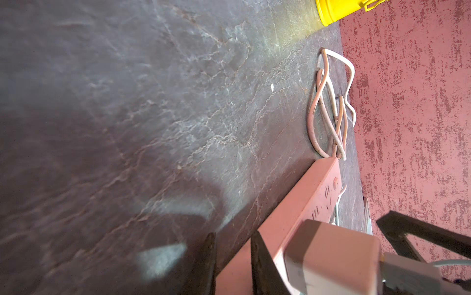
How far must I push the gripper forward so the fingertips line up with the pink power strip at <309, 201>? (in inches)
=> 1.8
